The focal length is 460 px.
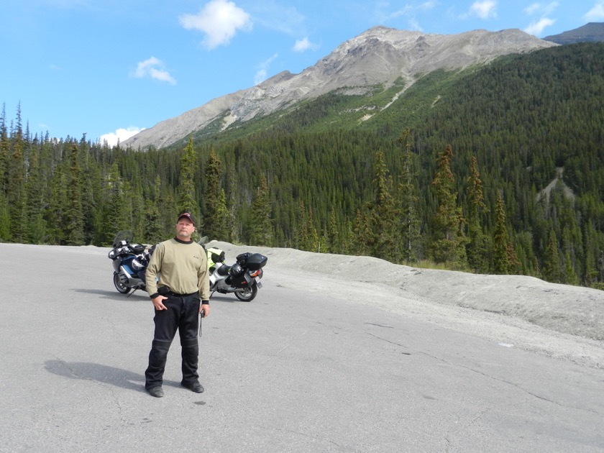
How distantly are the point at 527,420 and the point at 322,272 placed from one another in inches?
598

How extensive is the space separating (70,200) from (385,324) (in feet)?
246

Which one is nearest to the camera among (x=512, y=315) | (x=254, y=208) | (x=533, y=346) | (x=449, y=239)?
(x=533, y=346)

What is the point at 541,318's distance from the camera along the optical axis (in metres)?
10.8

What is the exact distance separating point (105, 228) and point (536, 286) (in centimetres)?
7324

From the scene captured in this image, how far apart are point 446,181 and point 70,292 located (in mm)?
33956

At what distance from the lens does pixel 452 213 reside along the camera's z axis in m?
39.1

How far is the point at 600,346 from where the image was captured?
344 inches

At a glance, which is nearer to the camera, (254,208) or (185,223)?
(185,223)

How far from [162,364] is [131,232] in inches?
364

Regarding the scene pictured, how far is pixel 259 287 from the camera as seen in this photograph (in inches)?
494

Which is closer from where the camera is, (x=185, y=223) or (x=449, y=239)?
(x=185, y=223)

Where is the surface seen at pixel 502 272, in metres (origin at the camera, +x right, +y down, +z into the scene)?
(24.02, 5.46, 54.78)

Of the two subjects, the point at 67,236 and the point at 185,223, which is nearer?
the point at 185,223

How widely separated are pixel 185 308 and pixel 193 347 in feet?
1.53

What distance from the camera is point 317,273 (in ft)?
64.1

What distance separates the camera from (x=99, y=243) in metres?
75.1

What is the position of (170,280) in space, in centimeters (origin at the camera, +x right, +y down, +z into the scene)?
(-145, 60, 505)

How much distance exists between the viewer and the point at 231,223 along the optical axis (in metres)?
59.2

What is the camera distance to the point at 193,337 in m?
5.13

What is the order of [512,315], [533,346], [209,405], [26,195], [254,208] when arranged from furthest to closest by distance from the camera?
[26,195], [254,208], [512,315], [533,346], [209,405]

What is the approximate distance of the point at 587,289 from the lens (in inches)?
472

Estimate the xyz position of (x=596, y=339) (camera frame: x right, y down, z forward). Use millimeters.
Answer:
(6018, 2300, 9367)
